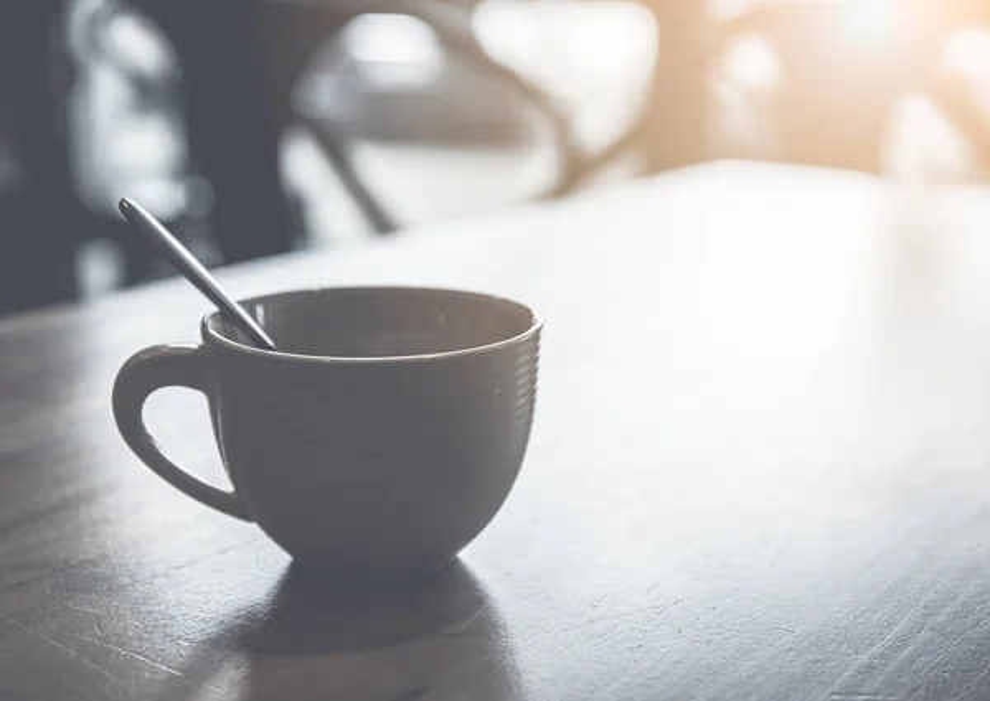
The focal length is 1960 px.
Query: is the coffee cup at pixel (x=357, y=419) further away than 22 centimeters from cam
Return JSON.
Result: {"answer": true}
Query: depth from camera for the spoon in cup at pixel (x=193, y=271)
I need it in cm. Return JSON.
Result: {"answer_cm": 57.0}
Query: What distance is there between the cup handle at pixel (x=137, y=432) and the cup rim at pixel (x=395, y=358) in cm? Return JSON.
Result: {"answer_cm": 9.6}
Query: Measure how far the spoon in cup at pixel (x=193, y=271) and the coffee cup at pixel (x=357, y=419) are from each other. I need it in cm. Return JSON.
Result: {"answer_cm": 7.1}
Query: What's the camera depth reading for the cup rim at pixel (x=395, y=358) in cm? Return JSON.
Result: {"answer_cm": 53.8}
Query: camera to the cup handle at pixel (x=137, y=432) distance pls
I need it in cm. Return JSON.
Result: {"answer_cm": 58.6}
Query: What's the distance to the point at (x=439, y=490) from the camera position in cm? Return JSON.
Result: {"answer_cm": 55.7}
